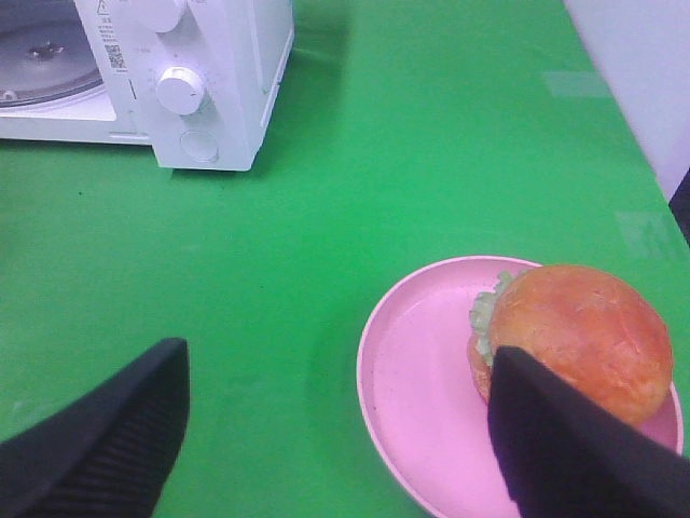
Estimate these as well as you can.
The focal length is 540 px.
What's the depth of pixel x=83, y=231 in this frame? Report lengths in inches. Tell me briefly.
Depth: 19.3 inches.
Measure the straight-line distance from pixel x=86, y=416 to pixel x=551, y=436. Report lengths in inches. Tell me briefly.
I get 3.1 inches.
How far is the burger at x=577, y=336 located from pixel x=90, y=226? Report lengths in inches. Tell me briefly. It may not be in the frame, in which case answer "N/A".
I get 16.4 inches.
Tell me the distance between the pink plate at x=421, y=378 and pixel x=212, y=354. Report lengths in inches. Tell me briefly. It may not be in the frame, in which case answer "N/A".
The distance is about 6.0 inches.
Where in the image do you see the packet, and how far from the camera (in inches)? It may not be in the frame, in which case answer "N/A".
N/A
